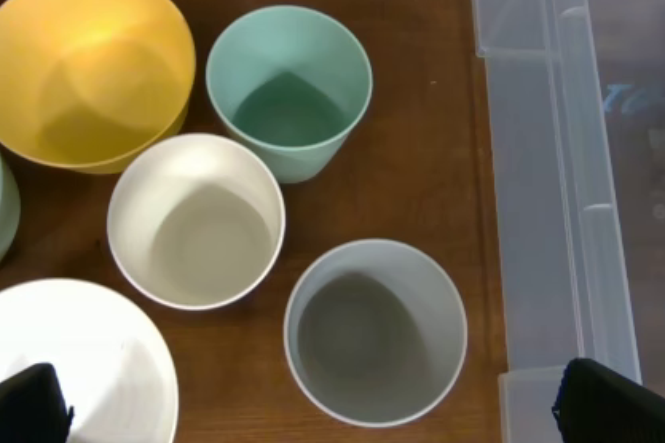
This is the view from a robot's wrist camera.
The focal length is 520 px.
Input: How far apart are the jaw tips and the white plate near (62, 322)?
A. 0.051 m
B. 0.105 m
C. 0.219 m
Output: C
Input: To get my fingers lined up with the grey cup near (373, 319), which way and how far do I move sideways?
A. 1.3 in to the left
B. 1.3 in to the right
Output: B
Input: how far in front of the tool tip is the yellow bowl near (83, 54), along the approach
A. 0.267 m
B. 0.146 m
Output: A
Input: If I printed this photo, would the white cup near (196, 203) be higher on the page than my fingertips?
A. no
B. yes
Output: B
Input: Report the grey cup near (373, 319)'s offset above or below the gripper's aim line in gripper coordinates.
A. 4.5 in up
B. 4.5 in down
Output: B
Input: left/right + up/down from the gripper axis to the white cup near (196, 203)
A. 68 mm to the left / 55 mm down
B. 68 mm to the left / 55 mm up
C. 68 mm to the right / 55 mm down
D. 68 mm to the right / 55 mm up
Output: A
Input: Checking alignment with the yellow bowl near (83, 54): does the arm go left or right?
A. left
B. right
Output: A
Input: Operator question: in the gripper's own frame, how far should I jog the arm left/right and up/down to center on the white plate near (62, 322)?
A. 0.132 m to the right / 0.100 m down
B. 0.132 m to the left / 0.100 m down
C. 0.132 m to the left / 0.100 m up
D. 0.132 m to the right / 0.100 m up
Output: B
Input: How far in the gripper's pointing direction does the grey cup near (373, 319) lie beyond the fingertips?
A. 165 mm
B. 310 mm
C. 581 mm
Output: A
